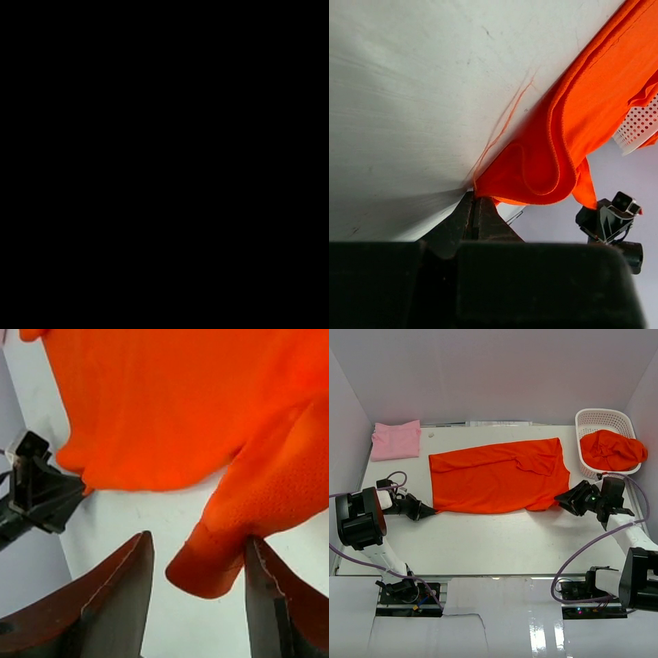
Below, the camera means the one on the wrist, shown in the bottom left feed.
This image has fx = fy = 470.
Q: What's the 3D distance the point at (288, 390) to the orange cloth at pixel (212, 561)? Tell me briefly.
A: Just about 4.3 in.
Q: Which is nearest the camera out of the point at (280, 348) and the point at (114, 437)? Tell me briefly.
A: Closer: the point at (280, 348)
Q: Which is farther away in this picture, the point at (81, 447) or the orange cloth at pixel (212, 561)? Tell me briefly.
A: It would be the point at (81, 447).
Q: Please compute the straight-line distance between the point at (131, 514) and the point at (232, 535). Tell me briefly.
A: Close to 14.2 in.
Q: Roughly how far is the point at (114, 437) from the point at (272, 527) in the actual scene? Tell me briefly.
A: They're about 12.7 in apart.
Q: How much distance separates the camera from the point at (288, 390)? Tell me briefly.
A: The depth is 8.7 in.
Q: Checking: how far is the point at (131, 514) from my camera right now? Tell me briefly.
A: Roughly 19.9 in.
